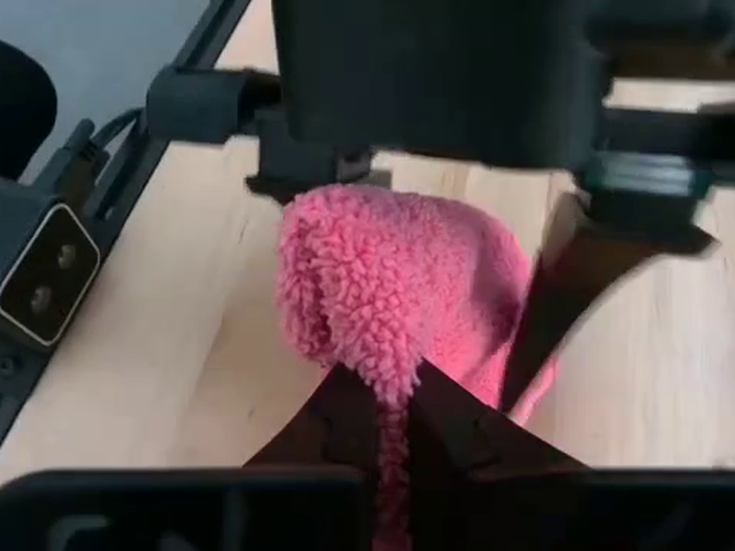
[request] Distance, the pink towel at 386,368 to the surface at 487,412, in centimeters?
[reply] 2.2 centimeters
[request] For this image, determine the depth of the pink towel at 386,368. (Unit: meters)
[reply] 0.090 meters
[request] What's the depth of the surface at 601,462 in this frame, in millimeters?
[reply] 222 millimeters
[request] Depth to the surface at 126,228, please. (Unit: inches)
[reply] 8.7 inches
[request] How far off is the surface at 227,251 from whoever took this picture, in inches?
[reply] 8.9 inches
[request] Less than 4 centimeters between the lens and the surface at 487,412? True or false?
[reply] false
